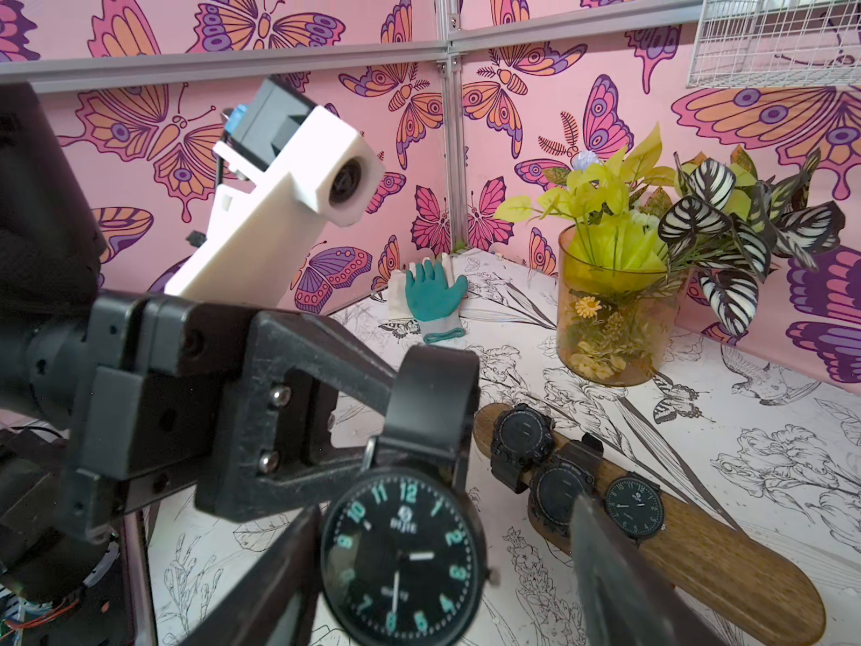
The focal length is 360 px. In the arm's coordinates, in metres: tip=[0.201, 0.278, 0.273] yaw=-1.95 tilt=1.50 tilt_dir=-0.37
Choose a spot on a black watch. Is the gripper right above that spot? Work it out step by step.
Black watch: pixel (404, 553)
Going straight down, the gripper lands at: (450, 524)
Error right in the image ≈ -0.008 m
Error up in the image ≈ -0.015 m
Image right, in the arm's axes = (cos(yaw), sin(yaw)) = (cos(-1.95), sin(-1.95)) = (-0.370, -0.929)
Image up, in the arm's axes = (-sin(yaw), cos(yaw)) = (0.929, -0.370)
Move = error right * image right + error up * image up = -0.008 * (-0.370, -0.929) + (-0.015) * (0.929, -0.370) = (-0.011, 0.013) m
New position = tip + move = (0.201, 0.278) + (-0.011, 0.013) = (0.190, 0.291) m
Distance to move = sqrt((-0.011)^2 + 0.013^2) = 0.017 m
Lined up (within 0.02 m)? 0.017 < 0.02, so yes
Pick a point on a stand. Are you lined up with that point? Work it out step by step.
Stand: pixel (724, 558)
Going straight down, the gripper lands at: (450, 524)
Error right in the image ≈ 0.169 m
Error up in the image ≈ 0.079 m, after correcting for the viewing angle (in raw pixels, the point is below the landing spot)
Image right, in the arm's axes = (cos(yaw), sin(yaw)) = (cos(-1.95), sin(-1.95)) = (-0.370, -0.929)
Image up, in the arm's axes = (-sin(yaw), cos(yaw)) = (0.929, -0.370)
Move = error right * image right + error up * image up = 0.169 * (-0.370, -0.929) + 0.079 * (0.929, -0.370) = (0.011, -0.186) m
New position = tip + move = (0.201, 0.278) + (0.011, -0.186) = (0.212, 0.092) m
Distance to move = sqrt(0.011^2 + (-0.186)^2) = 0.186 m
Lined up (within 0.02 m)? 0.186 >= 0.02, so no
